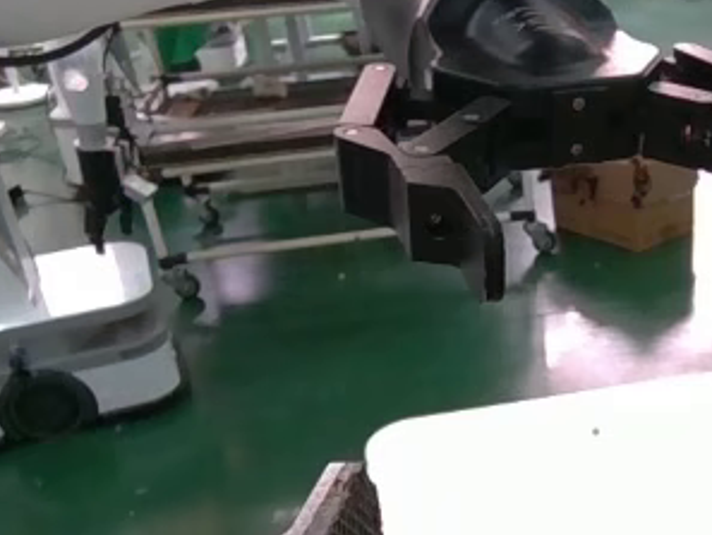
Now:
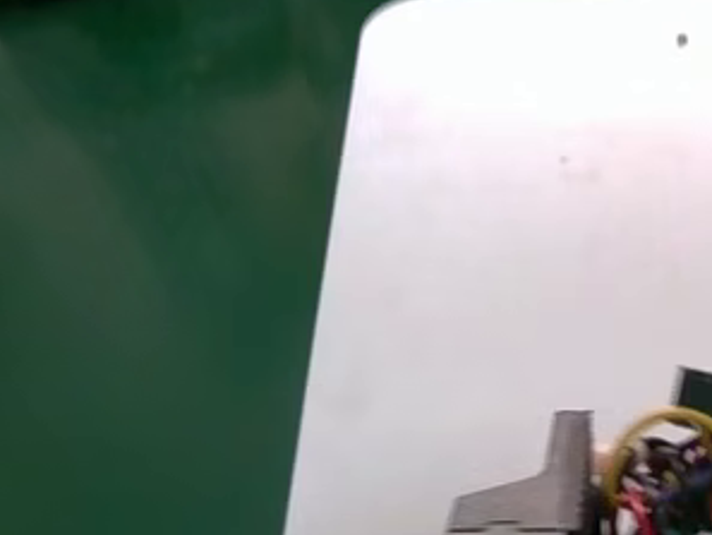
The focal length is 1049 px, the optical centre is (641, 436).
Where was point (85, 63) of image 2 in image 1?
[30, 501]
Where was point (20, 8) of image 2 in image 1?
out of view
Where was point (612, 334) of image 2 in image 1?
out of view
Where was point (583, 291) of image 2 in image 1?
out of view
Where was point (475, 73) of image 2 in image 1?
[456, 467]
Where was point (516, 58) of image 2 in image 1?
[483, 455]
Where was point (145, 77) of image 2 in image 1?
[88, 508]
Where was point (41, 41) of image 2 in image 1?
out of view
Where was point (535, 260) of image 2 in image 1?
out of view
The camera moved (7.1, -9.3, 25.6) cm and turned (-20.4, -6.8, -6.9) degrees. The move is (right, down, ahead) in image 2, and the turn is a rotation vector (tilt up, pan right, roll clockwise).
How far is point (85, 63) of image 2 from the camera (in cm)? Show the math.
In image 1: (30, 501)
Lens distortion: small
Without the rotation = (30, 501) rotated by (20.4, 6.8, 6.9) degrees = (179, 58)
Disparity in x = 179 − 85 = 94 px
Pixels from centre = 179 − 641 = -462 px
Depth = (focal length × move right − pixels from centre × move ahead) / disparity = (1049 × 7.1 − (-462) × 25.6) / 94 = (7447.9 − (-11827.2)) / 94 = 19275.1 / 94 = 205.1 cm
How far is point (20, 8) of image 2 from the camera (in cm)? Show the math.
In image 1: out of view, so can't triangulate
Depth by eye ≈ 215.2 cm
